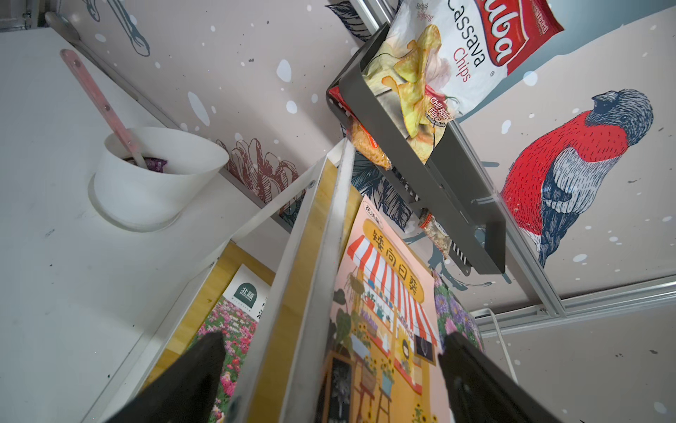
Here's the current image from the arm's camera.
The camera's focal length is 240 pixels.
If the white bowl at (152, 176) were picked up and set down at the pink bag at (384, 311), it would have traveled across the image to the right.
toward the white bowl at (152, 176), the camera-relative depth direction for the pink bag at (384, 311): farther
For the pink bag at (384, 311) versus the white bowl at (152, 176) in the camera frame, the vertical direction is down.
